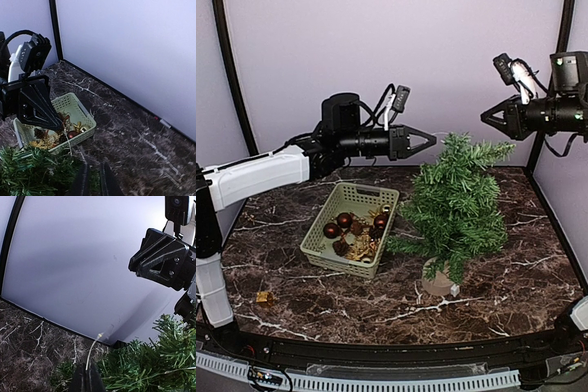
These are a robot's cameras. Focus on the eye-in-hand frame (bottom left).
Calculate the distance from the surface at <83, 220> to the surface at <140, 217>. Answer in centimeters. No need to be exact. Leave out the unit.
24
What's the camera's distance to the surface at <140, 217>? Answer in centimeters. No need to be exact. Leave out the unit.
51
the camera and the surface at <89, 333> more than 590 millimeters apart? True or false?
True.
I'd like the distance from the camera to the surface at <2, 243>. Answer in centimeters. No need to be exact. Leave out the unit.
53
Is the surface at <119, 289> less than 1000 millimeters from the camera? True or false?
True.
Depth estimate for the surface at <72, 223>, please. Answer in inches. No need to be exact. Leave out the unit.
21
